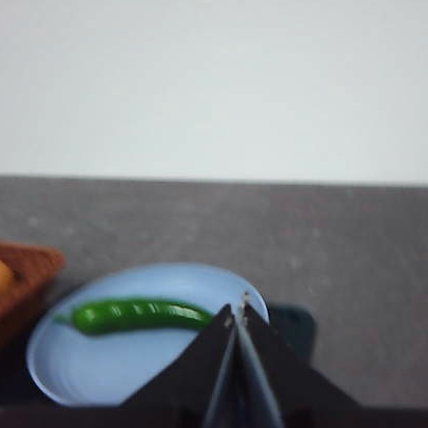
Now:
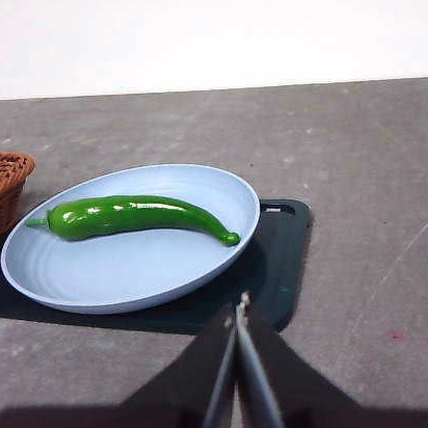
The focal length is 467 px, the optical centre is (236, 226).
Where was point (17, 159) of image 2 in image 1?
[47, 254]
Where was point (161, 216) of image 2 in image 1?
[175, 317]
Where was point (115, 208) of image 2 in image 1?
[135, 308]
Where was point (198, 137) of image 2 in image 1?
[212, 231]
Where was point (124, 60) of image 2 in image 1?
[147, 151]
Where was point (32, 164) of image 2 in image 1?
[62, 261]
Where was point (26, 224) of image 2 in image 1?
[52, 321]
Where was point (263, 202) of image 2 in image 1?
[271, 307]
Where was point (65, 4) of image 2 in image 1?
[99, 100]
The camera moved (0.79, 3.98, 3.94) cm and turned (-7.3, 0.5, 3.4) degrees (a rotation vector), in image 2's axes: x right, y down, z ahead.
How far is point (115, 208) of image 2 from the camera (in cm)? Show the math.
In image 1: (135, 308)
Lens distortion: small
Without the rotation = (135, 308) rotated by (7.3, -0.5, -3.4) degrees = (135, 254)
Disparity in y = 254 − 208 = 46 px
Pixels from centre = 254 − 226 = 28 px
Depth = (focal length × move down − pixels from centre × move ahead) ÷ disparity = (467 × 3.98 − 28 × 3.94) ÷ 46 = (1858.66 − 110.32) ÷ 46 = 1748.34 ÷ 46 = 38.0 cm
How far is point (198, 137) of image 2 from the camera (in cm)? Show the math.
In image 1: (212, 231)
Lens distortion: small
Without the rotation = (212, 231) rotated by (7.3, -0.5, -3.4) degrees = (206, 173)
Disparity in y = 173 − 137 = 36 px
Pixels from centre = 173 − 226 = -53 px
Depth = (focal length × move down − pixels from centre × move ahead) ÷ disparity = (467 × 3.98 − (-53) × 3.94) ÷ 36 = (1858.66 − (-208.82)) ÷ 36 = 2067.48 ÷ 36 = 57.4 cm
